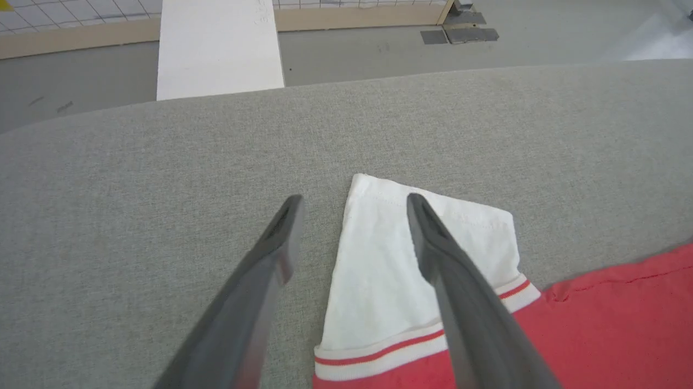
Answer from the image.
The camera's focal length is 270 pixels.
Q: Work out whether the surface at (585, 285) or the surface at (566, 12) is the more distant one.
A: The surface at (566, 12).
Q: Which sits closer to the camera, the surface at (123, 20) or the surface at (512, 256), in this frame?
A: The surface at (512, 256).
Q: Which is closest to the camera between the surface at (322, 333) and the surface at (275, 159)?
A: The surface at (322, 333).
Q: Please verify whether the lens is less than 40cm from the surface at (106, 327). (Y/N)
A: Y.
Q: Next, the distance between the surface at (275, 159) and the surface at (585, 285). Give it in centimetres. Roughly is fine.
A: 26cm.
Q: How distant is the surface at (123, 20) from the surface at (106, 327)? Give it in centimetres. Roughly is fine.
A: 73cm.
